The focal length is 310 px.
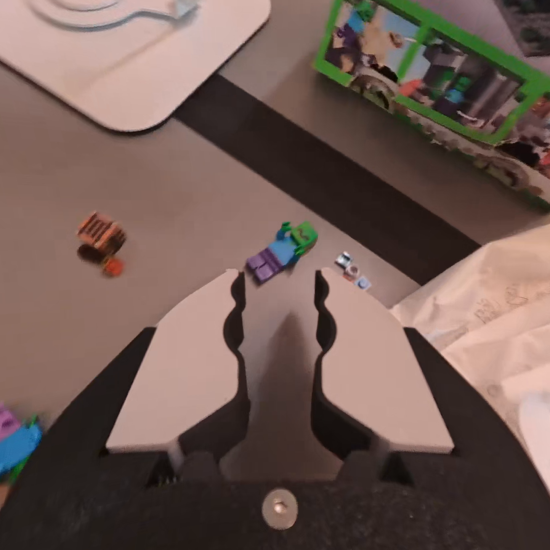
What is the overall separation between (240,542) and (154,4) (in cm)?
30.6

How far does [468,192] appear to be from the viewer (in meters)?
0.207

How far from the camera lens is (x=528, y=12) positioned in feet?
0.488

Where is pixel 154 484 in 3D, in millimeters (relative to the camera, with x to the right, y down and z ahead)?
(-23, 40, 56)

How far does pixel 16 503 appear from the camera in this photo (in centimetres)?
5.2

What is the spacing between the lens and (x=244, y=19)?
0.239 meters

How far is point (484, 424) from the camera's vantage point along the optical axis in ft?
0.209

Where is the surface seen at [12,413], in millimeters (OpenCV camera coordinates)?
(-127, 68, 147)

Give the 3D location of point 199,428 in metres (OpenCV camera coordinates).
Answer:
(-0.016, 0.033, 0.064)

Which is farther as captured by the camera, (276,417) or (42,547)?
(276,417)

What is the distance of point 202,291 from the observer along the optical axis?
11.1 centimetres

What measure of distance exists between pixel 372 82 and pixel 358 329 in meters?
0.187

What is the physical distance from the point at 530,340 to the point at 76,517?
7.06 inches

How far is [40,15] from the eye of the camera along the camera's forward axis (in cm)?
22.6

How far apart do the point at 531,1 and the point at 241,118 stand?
0.512 ft

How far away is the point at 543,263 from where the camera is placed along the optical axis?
0.530 ft

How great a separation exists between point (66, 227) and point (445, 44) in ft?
0.773

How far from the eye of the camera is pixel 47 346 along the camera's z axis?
0.160 meters

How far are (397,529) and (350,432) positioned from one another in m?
0.021
